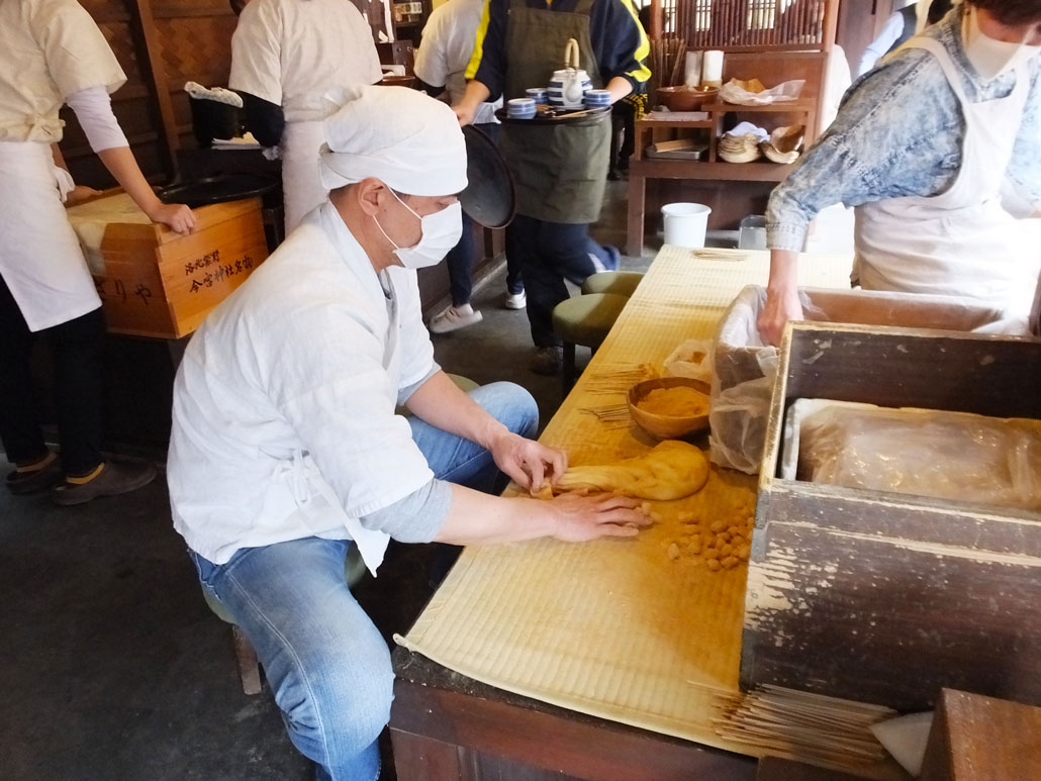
Question: Taking 2.6 meters as the threshold, is the white cloth at pixel 298,400 beyond it from the camera?
Answer: No.

Question: I need to know: is the metal pan at pixel 216,189 nearer the camera than the plastic bag at pixel 742,383 is?
Answer: No.

Question: For this image, is the camera closer to the wooden box at pixel 178,269 or not, when compared with the black trousers at pixel 553,267?
Answer: Yes.

Question: Estimate the distance between the camera and the spot at pixel 11,188. Measure in m.
Answer: 2.78

